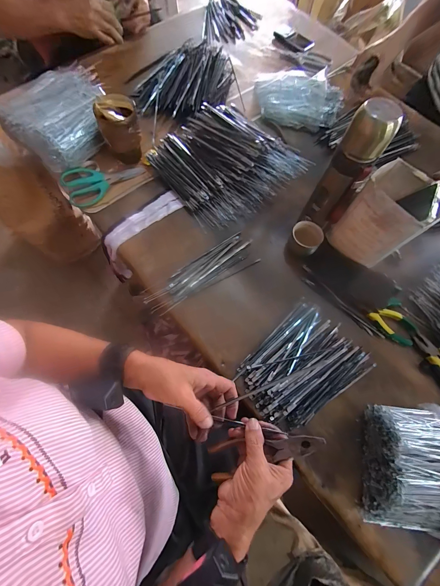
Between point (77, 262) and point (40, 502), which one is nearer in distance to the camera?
point (40, 502)

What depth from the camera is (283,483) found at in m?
0.272

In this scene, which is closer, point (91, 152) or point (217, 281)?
point (217, 281)

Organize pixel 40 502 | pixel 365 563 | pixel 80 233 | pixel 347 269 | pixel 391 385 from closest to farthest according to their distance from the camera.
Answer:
pixel 40 502 < pixel 391 385 < pixel 347 269 < pixel 365 563 < pixel 80 233

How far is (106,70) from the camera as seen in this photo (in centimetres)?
77.0

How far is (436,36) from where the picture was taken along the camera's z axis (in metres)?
1.129

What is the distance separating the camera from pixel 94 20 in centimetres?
68.0

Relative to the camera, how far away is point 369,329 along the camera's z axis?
48.8cm

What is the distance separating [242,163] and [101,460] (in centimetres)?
59.5

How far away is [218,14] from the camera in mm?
912

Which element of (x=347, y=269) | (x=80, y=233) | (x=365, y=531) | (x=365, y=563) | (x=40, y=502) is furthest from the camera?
(x=80, y=233)

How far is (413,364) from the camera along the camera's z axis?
1.576 feet

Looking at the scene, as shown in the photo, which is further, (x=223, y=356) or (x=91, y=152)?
(x=91, y=152)

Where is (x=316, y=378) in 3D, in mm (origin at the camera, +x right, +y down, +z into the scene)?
(168, 156, 427)

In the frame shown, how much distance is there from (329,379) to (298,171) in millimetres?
478

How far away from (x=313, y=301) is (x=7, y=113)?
0.774m

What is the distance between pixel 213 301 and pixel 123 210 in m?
0.312

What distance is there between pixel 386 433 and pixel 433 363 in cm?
20.4

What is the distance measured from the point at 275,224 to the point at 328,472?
19.90 inches

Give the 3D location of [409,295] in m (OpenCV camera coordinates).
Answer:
(0.386, 0.012, 0.522)

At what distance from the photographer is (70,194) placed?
1.905 feet

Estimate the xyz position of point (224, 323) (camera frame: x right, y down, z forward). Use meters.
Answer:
(0.008, 0.069, 0.493)

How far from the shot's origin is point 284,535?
0.486m
